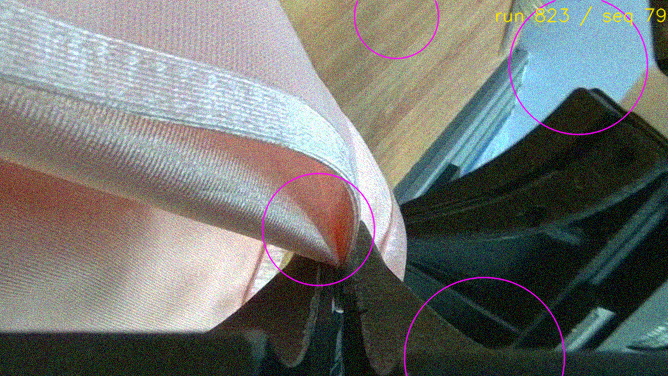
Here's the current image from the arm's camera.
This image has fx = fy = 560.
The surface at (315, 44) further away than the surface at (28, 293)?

Yes.

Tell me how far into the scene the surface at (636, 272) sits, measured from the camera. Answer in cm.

17.7 cm.

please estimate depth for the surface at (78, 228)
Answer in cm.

12.6 cm.

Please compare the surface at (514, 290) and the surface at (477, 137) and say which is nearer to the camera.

The surface at (514, 290).

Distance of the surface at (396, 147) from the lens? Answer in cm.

33.7 cm.

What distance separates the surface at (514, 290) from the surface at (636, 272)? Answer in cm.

3.9 cm.

